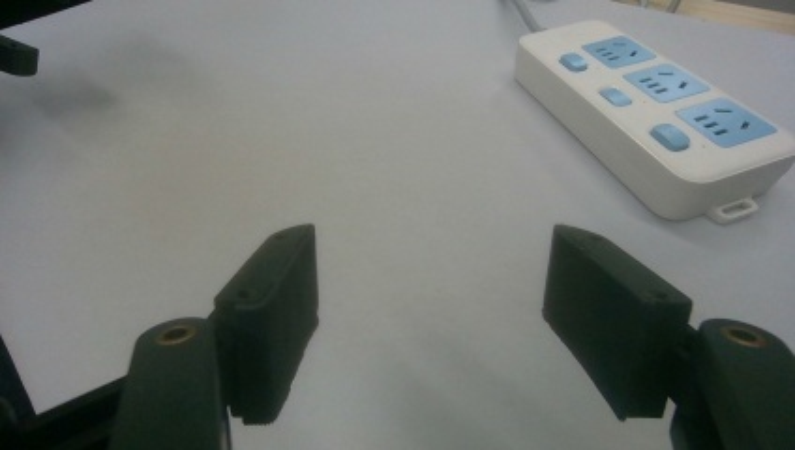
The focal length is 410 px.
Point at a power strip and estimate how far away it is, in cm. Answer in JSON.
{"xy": [696, 154], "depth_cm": 19.6}
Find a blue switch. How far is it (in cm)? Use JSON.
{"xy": [666, 134], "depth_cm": 20.4}
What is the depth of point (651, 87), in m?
0.23
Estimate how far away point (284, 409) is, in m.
0.16
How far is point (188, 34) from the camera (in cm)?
39.8
